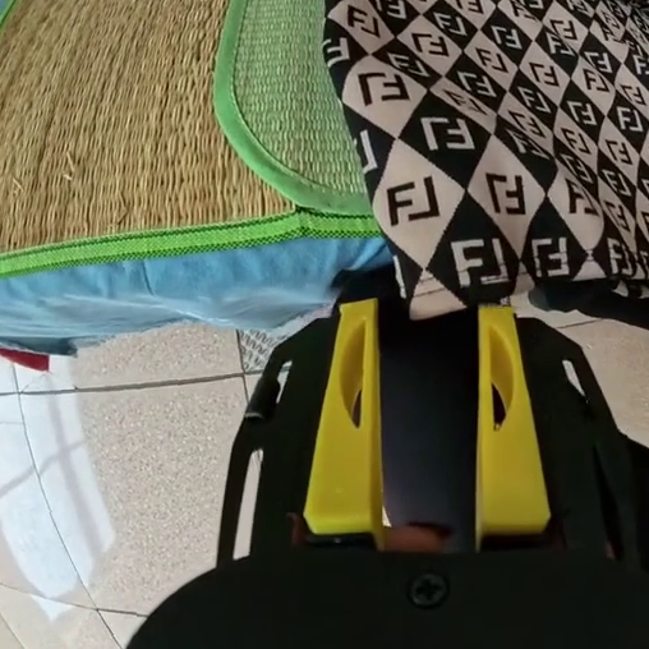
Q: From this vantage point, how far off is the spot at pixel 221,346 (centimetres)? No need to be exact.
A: 86
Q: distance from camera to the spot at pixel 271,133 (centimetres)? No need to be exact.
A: 23
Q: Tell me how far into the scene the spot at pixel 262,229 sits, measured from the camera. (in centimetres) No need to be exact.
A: 23
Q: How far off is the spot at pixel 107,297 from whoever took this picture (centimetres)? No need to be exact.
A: 26
